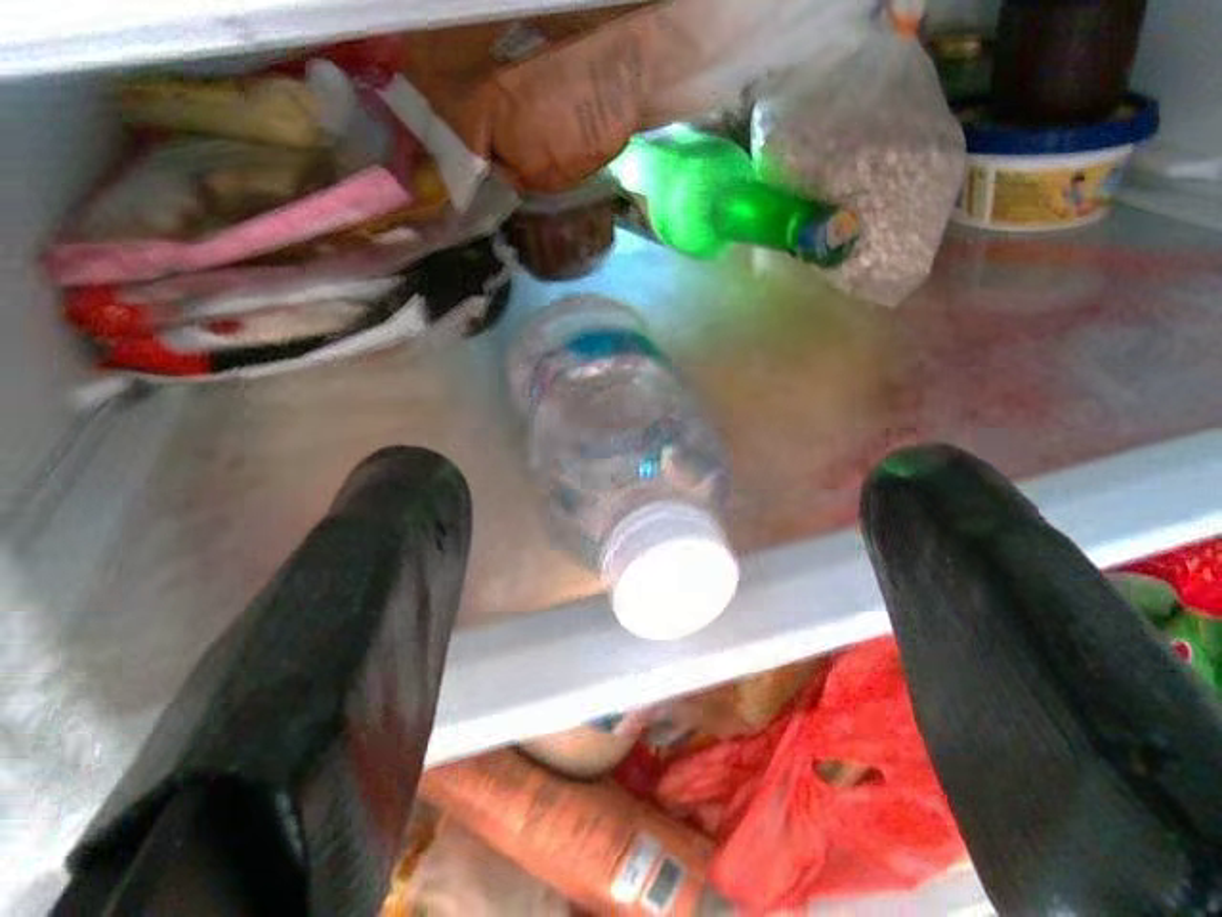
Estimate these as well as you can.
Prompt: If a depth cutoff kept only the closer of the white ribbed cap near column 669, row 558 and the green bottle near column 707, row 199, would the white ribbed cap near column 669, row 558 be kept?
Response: yes

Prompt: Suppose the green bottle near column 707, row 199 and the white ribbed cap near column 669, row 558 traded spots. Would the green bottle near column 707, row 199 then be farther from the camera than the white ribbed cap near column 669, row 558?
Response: no

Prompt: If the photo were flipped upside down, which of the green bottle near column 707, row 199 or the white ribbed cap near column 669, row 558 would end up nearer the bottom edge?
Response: the green bottle

